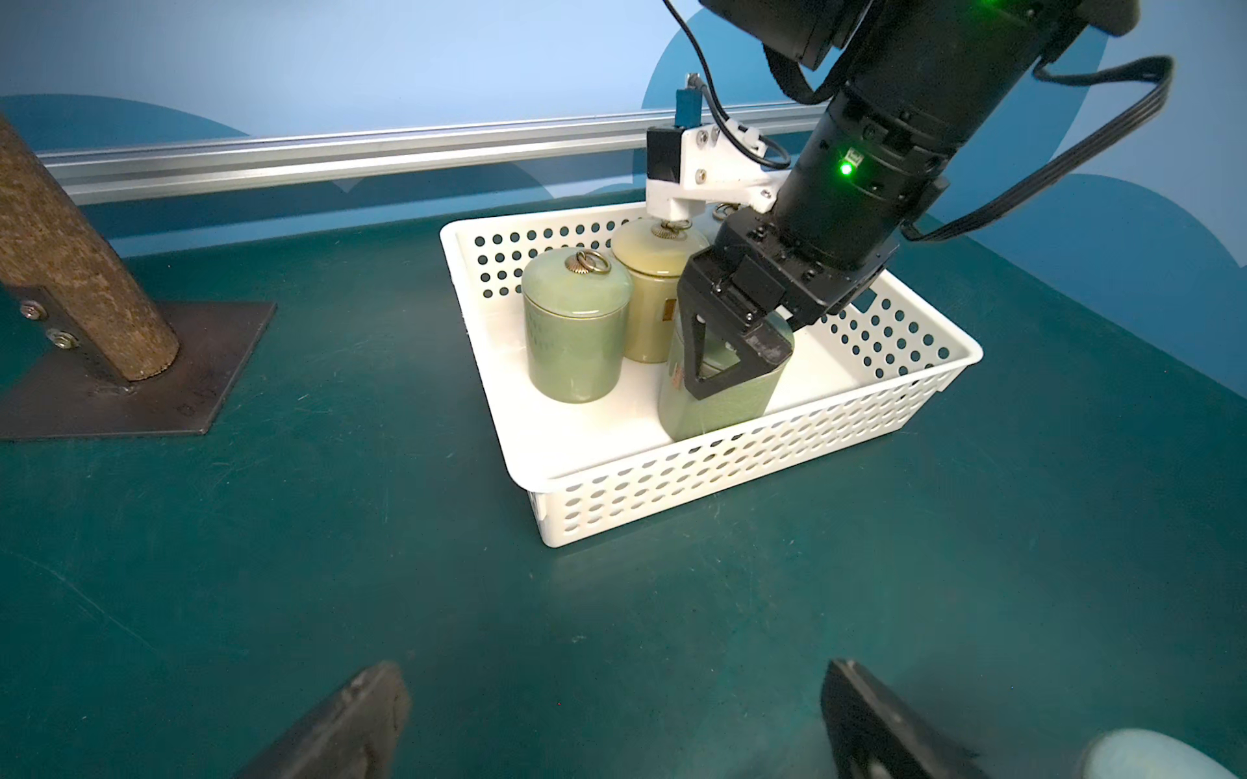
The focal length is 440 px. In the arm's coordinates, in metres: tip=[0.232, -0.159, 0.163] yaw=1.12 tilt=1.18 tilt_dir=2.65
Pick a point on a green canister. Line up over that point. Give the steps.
Green canister: at (578, 293)
Going straight down, the gripper lands at: (587, 755)
Offset right in the picture: about -0.019 m
Offset up in the picture: about 0.227 m
Picture right, in the arm's axes = (cos(yaw), sin(yaw)) = (cos(1.12), sin(1.12)) = (0.436, 0.900)
Picture up, in the arm's axes = (-sin(yaw), cos(yaw)) = (-0.900, 0.436)
Move = offset right * picture right + offset up * picture up = -0.019 * (0.436, 0.900) + 0.227 * (-0.900, 0.436) = (-0.213, 0.082) m
New position = tip + move = (0.232, -0.159) + (-0.213, 0.082) = (0.019, -0.077) m
Length of the move = sqrt((-0.213)^2 + 0.082^2) = 0.228 m
Lined up before moving (within 0.02 m)? 0.228 >= 0.02, so no
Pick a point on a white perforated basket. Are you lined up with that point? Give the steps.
White perforated basket: at (872, 345)
Going straight down, the gripper lands at: (587, 755)
Offset right in the picture: about 0.238 m
Offset up in the picture: about 0.273 m
Picture right, in the arm's axes = (cos(yaw), sin(yaw)) = (cos(1.12), sin(1.12)) = (0.436, 0.900)
Picture up, in the arm's axes = (-sin(yaw), cos(yaw)) = (-0.900, 0.436)
Move = offset right * picture right + offset up * picture up = 0.238 * (0.436, 0.900) + 0.273 * (-0.900, 0.436) = (-0.142, 0.333) m
New position = tip + move = (0.232, -0.159) + (-0.142, 0.333) = (0.090, 0.174) m
Length of the move = sqrt((-0.142)^2 + 0.333^2) = 0.362 m
Lined up (within 0.02 m)? 0.362 >= 0.02, so no
